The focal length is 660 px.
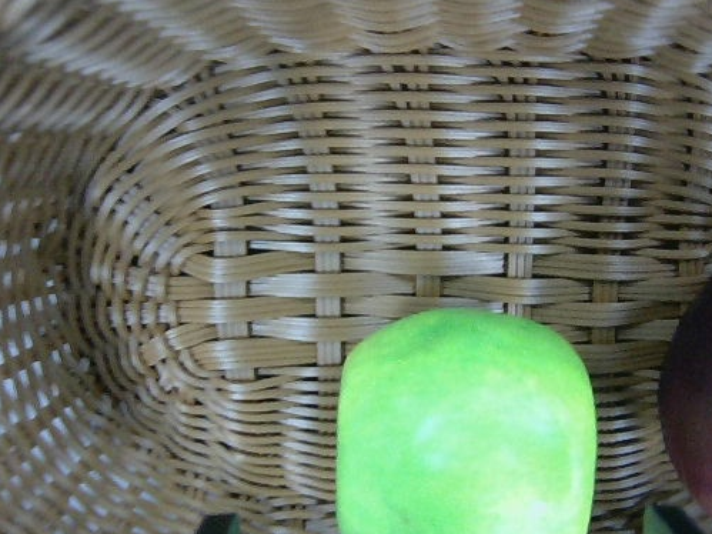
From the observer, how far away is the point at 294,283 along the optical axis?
22.5cm

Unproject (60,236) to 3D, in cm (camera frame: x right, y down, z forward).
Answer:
(-9.8, -1.0, 22.5)

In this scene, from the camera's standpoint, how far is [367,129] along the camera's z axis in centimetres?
21.2

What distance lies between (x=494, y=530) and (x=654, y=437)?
0.361 feet

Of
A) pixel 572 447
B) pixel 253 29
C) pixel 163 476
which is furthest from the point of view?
pixel 163 476

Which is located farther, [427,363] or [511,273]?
[511,273]

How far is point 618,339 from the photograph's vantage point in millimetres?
232

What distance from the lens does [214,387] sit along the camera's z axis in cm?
23.6

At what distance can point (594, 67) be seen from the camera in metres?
0.206

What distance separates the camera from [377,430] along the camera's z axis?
17.2 cm

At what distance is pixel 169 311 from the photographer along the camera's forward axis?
230 millimetres

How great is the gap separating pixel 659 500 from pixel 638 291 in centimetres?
8.7

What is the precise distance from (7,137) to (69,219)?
0.043 m

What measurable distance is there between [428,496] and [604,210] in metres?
0.111

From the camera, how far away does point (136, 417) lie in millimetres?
243

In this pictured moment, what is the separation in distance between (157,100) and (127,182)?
0.028 m

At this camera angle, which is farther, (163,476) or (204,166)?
(163,476)

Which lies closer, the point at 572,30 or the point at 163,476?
the point at 572,30

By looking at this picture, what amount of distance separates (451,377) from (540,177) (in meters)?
0.082

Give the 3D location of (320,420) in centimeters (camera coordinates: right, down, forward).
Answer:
(-1.3, 5.5, 23.9)

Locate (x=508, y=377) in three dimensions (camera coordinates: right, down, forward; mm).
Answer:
(39, 28, 167)

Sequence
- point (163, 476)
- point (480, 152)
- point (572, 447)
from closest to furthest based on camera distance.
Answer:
point (572, 447) < point (480, 152) < point (163, 476)

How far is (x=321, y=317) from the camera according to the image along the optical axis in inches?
8.97
